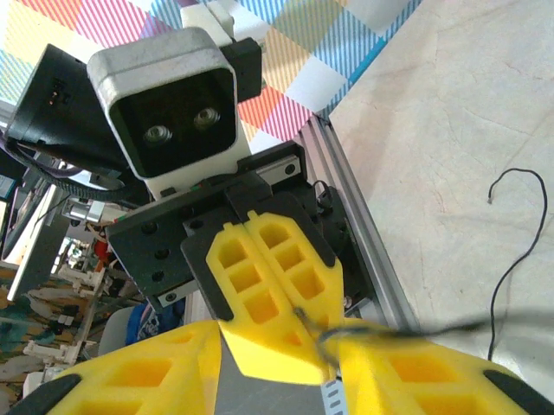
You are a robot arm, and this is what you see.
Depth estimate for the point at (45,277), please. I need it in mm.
~833 mm
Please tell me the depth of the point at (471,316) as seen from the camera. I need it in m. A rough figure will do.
~0.29 m
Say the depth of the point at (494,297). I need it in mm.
~277 mm
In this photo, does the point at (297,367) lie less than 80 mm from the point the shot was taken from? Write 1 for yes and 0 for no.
0
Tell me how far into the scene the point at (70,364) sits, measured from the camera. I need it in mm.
~2509 mm
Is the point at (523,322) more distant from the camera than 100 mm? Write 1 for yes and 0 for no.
1
